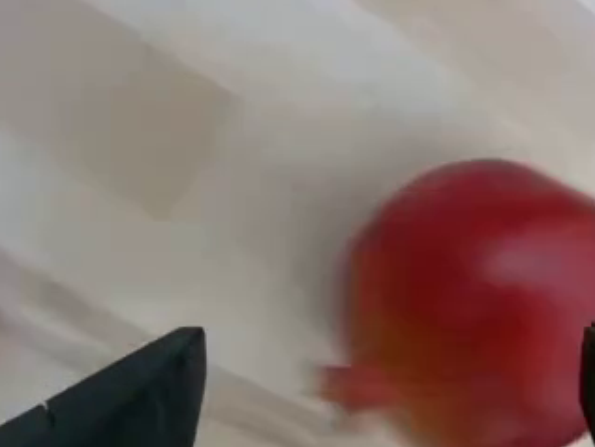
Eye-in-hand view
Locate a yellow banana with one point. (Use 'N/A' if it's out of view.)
N/A
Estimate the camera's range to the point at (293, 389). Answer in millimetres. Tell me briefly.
203 millimeters or so.
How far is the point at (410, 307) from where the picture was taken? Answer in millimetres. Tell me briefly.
Roughly 165 millimeters.
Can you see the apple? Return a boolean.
true
